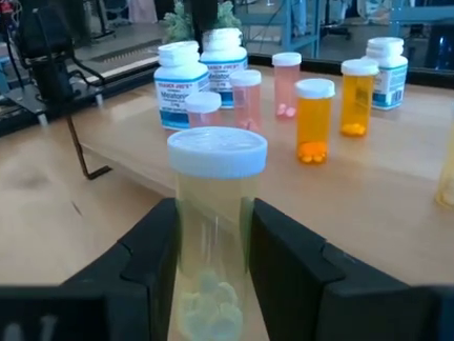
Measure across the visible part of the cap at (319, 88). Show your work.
Real size: about 2.6 cm
Edges: (296, 88), (334, 88)
Apparent size = 334 - 296 = 38 px
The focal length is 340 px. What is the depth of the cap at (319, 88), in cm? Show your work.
Depth = focal length * real size / apparent size = 340 * 2.6 / 38 = 23.3 cm
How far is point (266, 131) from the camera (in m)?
0.322
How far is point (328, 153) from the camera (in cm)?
27.2
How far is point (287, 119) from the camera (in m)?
0.336
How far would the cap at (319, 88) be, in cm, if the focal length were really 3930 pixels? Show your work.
Depth = focal length * real size / apparent size = 3930 * 2.6 / 38 = 268.9 cm
